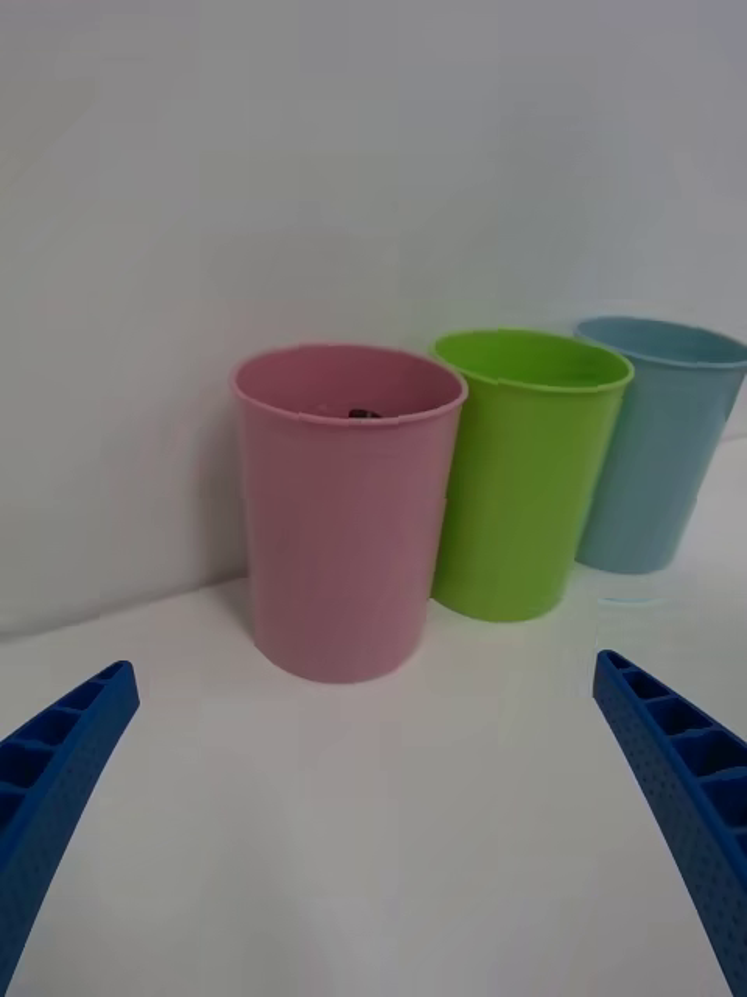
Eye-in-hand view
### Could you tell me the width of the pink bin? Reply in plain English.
About 14.3 cm across.

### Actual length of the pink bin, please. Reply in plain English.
About 26.7 cm, I think.

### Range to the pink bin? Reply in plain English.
41.3 cm, roughly.

